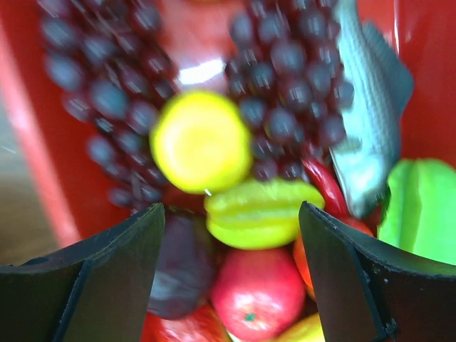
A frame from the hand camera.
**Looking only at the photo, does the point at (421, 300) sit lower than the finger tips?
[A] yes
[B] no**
[A]

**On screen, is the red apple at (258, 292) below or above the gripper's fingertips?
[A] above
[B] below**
[B]

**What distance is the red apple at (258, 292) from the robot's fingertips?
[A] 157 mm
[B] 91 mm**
[B]

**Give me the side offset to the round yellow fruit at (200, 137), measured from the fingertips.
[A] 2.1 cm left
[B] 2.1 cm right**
[A]

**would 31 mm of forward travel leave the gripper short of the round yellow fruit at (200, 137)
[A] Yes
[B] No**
[A]

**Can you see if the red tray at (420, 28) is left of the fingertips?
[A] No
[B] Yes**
[A]

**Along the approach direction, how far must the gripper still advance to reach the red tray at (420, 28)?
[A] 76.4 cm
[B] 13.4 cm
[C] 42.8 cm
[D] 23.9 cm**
[B]

